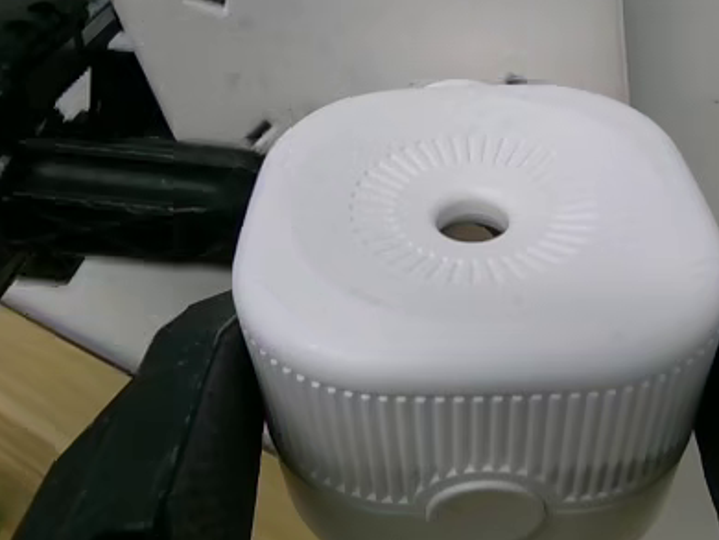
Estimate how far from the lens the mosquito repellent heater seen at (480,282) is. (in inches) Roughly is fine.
3
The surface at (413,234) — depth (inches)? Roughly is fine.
3
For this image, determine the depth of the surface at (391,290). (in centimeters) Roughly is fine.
8
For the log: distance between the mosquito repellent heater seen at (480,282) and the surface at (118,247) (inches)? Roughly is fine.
3
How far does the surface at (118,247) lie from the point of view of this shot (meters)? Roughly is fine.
0.13
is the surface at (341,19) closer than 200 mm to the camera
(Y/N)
Y
